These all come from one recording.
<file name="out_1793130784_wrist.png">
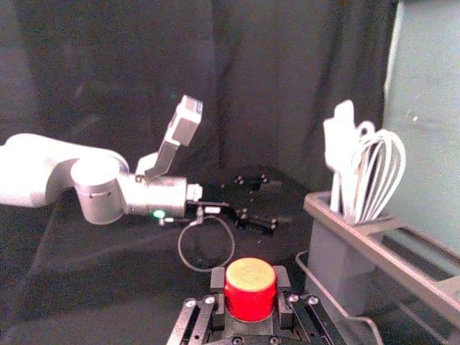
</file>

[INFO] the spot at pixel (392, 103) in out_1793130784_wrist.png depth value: 83 cm
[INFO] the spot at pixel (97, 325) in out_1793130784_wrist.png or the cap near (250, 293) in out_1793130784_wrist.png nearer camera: The cap near (250, 293) in out_1793130784_wrist.png
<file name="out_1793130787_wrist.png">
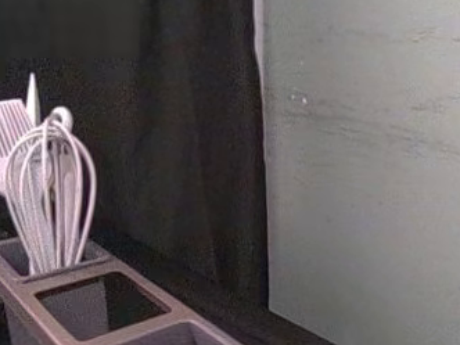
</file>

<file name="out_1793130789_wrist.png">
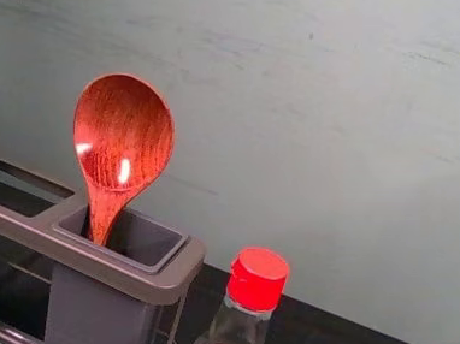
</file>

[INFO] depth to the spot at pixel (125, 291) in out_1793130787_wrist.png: 30 cm
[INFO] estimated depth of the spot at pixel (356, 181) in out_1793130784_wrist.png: 27 cm
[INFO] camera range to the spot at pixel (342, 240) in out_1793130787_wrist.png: 91 cm
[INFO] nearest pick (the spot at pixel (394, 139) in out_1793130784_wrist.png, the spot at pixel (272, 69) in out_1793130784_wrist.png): The spot at pixel (394, 139) in out_1793130784_wrist.png
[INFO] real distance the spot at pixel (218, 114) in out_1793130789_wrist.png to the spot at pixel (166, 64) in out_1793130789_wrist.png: 12 cm
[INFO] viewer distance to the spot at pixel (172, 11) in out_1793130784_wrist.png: 67 cm
